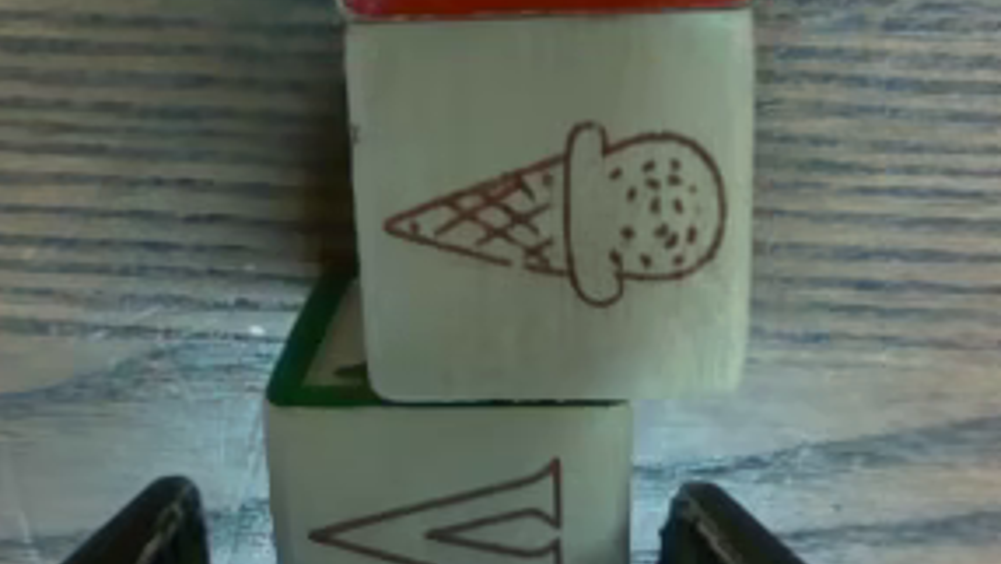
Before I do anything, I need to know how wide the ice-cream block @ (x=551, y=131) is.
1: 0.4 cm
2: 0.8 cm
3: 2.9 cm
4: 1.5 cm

3

